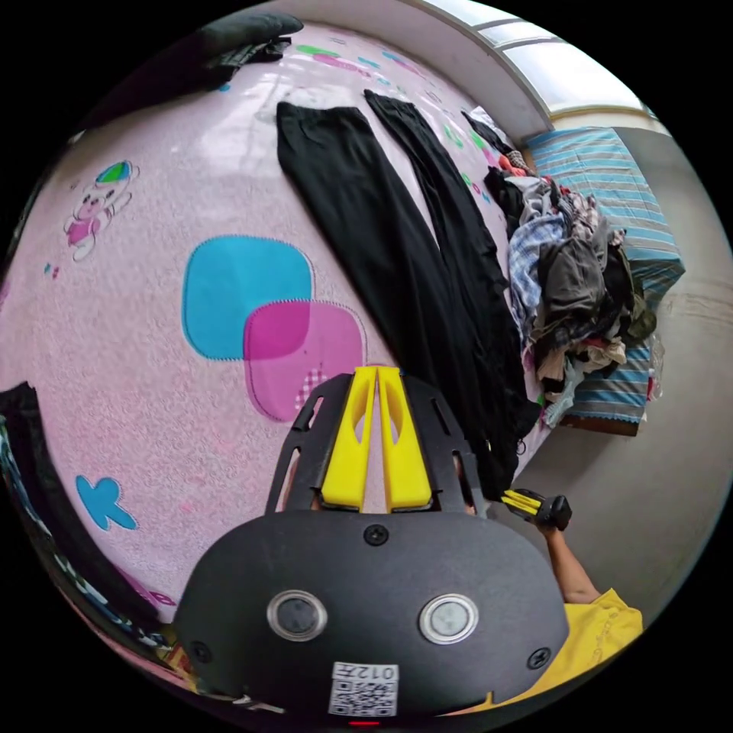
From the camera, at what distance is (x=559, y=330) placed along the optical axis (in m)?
0.639

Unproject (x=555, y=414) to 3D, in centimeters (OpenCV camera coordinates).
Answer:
(97.3, 21.9, 85.2)

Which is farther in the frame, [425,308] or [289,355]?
[425,308]

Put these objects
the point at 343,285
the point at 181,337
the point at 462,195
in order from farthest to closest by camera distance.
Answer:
the point at 462,195
the point at 343,285
the point at 181,337

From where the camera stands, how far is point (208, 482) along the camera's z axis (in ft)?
0.624

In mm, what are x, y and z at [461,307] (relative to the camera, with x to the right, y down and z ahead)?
(187, -132, 399)

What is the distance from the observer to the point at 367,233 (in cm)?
27.9

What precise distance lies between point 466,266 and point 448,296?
0.121m

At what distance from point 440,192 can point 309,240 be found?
34.0 centimetres

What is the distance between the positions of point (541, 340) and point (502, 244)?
0.404 meters

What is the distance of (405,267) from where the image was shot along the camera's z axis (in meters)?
0.297

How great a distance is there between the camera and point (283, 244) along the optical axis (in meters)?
0.225

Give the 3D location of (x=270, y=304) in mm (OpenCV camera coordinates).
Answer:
(-113, -79, 224)

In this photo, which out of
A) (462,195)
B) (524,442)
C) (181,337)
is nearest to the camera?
(181,337)

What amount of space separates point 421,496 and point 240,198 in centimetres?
33.5

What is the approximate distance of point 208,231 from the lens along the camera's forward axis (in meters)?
0.174

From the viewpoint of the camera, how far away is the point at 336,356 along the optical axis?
0.895ft

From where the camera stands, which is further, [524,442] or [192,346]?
[524,442]

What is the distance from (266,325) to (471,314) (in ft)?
1.302

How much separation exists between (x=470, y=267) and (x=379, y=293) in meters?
0.274

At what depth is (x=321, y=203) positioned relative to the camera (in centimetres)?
23.9

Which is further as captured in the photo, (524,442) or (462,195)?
(524,442)

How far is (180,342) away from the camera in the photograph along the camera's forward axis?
0.173 metres
